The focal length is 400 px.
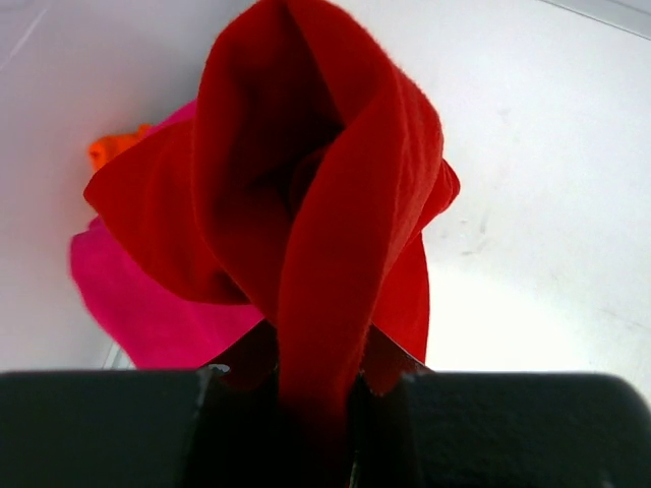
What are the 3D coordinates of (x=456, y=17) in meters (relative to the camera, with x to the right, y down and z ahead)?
(0.124, -0.210, 0.369)

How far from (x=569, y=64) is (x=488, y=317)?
0.794 ft

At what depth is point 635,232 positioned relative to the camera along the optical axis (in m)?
0.363

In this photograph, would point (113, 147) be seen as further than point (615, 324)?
No

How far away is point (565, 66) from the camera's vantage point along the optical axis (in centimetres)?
36.1

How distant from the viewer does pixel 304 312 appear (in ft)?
0.259

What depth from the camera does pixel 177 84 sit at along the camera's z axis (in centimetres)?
35.9

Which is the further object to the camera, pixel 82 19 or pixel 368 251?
pixel 82 19

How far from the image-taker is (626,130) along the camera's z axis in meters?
0.358

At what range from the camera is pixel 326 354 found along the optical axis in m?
0.075

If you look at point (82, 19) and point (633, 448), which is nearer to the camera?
point (633, 448)

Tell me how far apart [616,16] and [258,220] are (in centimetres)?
41.7

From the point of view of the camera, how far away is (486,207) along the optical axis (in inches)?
14.89

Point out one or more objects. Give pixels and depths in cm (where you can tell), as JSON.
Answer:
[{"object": "magenta-pink t-shirt", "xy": [143, 306], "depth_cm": 27.7}, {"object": "orange t-shirt", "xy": [113, 147]}]

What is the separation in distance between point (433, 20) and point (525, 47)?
0.087m

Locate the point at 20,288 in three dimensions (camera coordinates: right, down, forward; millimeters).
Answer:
(-216, 30, 291)

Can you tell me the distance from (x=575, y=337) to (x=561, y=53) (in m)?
0.261

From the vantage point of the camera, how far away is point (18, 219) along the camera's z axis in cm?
26.3
